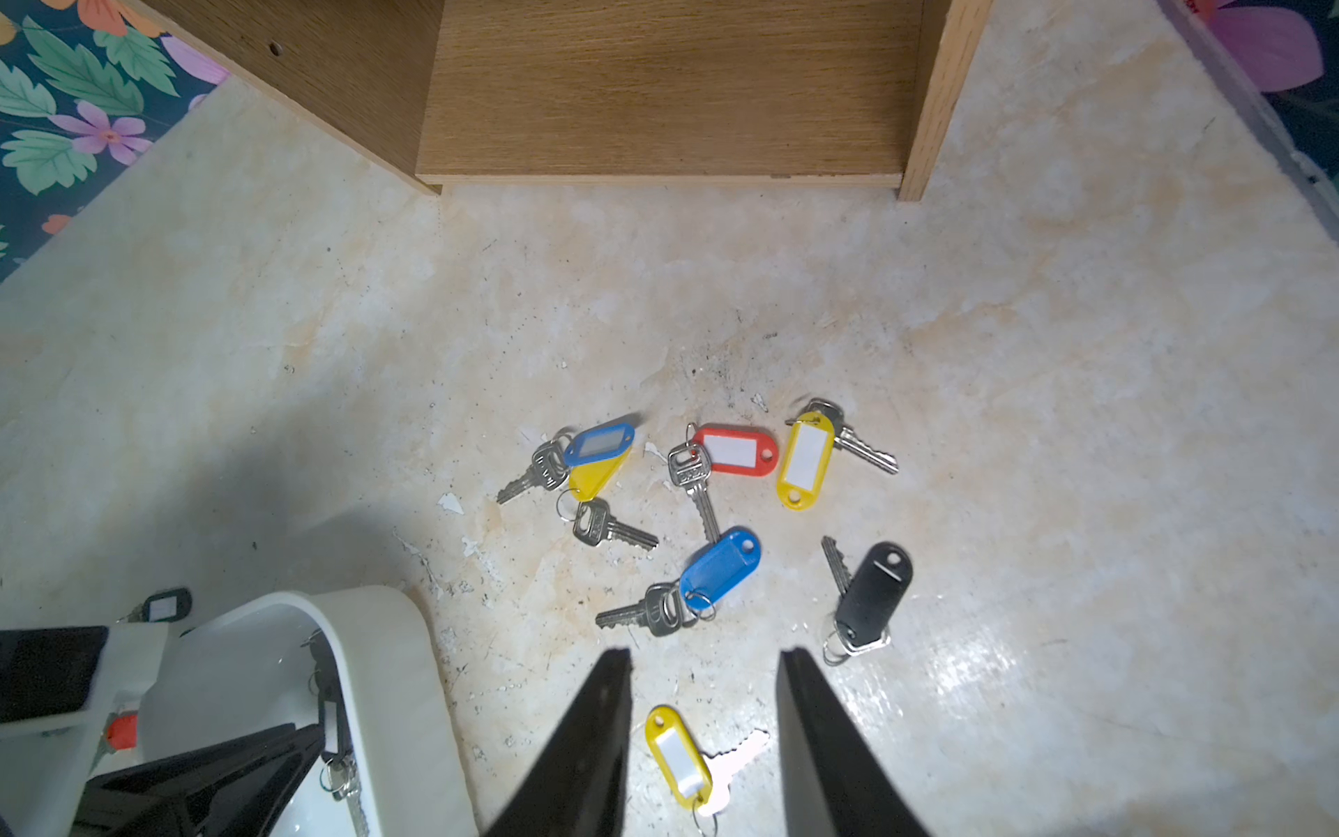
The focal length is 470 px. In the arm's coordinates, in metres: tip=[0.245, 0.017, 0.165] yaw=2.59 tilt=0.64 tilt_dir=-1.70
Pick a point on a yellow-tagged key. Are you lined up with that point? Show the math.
Yellow-tagged key: at (811, 431)
Going straight down, the gripper lands at: (775, 551)
Offset right in the picture ≈ 0.020 m
Offset up in the picture ≈ 0.059 m
Picture right, in the arm's axes = (cos(yaw), sin(yaw)) = (cos(2.59), sin(2.59)) = (-0.852, 0.524)
Picture up, in the arm's axes = (-sin(yaw), cos(yaw)) = (-0.524, -0.852)
Move = offset right × picture right + offset up × picture up = 0.020 × (-0.852, 0.524) + 0.059 × (-0.524, -0.852) = (-0.048, -0.040) m
New position = tip + move = (0.245, 0.017) + (-0.048, -0.040) = (0.197, -0.023) m
Length of the move = √((-0.048)² + (-0.040)²) = 0.062 m
Lined up (within 0.02 m)? 0.062 ≥ 0.02, so no
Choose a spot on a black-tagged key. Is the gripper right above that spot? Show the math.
Black-tagged key: at (881, 579)
Going straight down, the gripper lands at: (775, 551)
Offset right in the picture ≈ 0.051 m
Offset up in the picture ≈ -0.010 m
Picture right, in the arm's axes = (cos(yaw), sin(yaw)) = (cos(2.59), sin(2.59)) = (-0.852, 0.524)
Picture up, in the arm's axes = (-sin(yaw), cos(yaw)) = (-0.524, -0.852)
Move = offset right × picture right + offset up × picture up = 0.051 × (-0.852, 0.524) + (-0.010) × (-0.524, -0.852) = (-0.038, 0.035) m
New position = tip + move = (0.245, 0.017) + (-0.038, 0.035) = (0.207, 0.052) m
Length of the move = √((-0.038)² + 0.035²) = 0.052 m
Lined up (within 0.02 m)? 0.052 ≥ 0.02, so no
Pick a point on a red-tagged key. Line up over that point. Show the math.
Red-tagged key: at (741, 448)
Going straight down, the gripper lands at: (775, 551)
Offset right in the picture ≈ -0.017 m
Offset up in the picture ≈ 0.051 m
Picture right, in the arm's axes = (cos(yaw), sin(yaw)) = (cos(2.59), sin(2.59)) = (-0.852, 0.524)
Picture up, in the arm's axes = (-sin(yaw), cos(yaw)) = (-0.524, -0.852)
Move = offset right × picture right + offset up × picture up = -0.017 × (-0.852, 0.524) + 0.051 × (-0.524, -0.852) = (-0.012, -0.052) m
New position = tip + move = (0.245, 0.017) + (-0.012, -0.052) = (0.233, -0.035) m
Length of the move = √((-0.012)² + (-0.052)²) = 0.053 m
Lined up already (within 0.02 m)? 0.053 ≥ 0.02, so no
